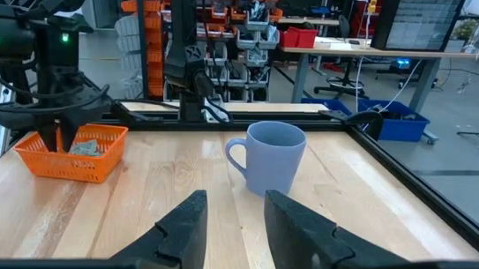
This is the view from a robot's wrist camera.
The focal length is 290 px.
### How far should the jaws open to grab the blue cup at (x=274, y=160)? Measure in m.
Just about 0.11 m.

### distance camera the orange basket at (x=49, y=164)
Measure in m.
I'd say 0.45 m.

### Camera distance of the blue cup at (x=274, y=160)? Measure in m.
0.41 m from the camera.

